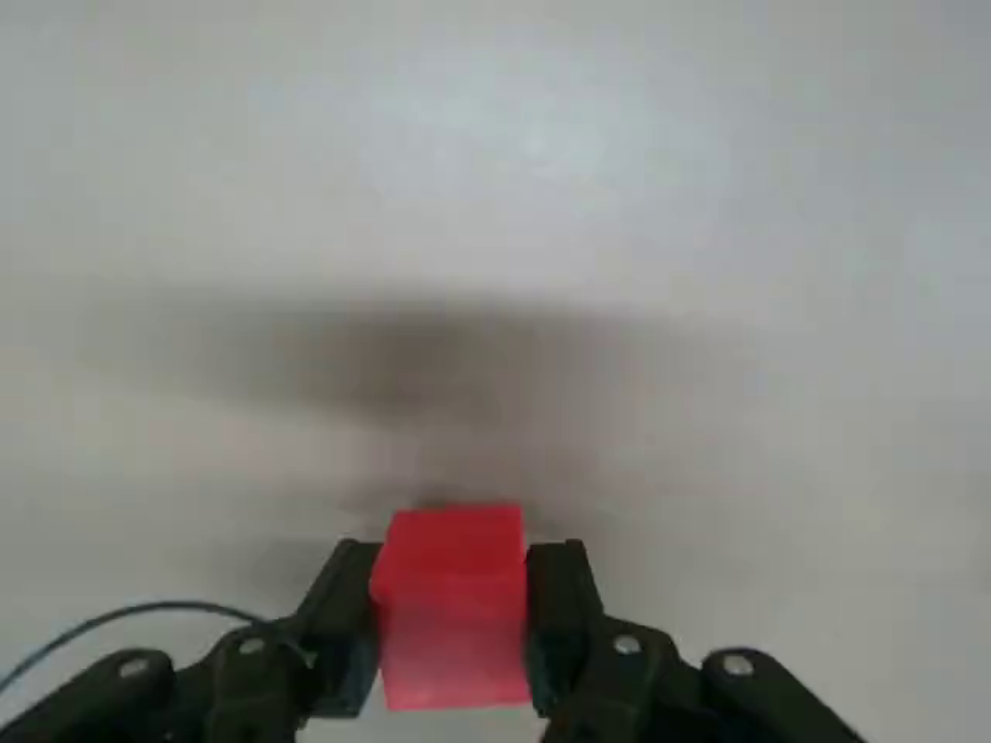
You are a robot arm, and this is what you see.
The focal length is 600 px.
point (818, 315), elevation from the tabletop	0 cm.
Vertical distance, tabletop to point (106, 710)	9 cm.
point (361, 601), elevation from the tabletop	6 cm.
